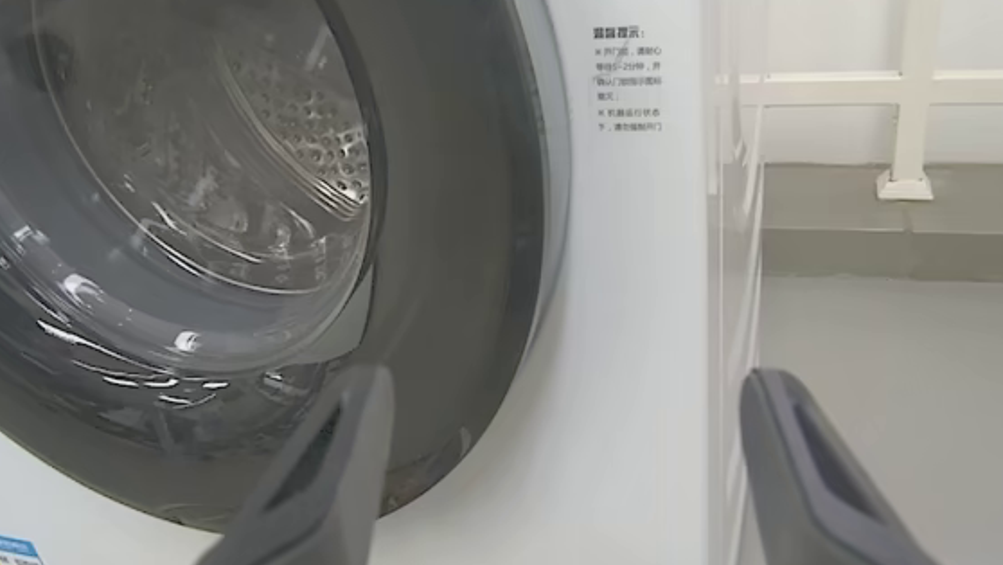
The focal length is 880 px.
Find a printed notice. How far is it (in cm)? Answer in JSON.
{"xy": [624, 54], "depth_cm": 36.6}
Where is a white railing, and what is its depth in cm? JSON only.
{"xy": [921, 85], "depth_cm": 108.2}
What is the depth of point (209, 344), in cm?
53.2
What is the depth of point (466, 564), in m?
0.531
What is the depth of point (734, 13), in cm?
41.6
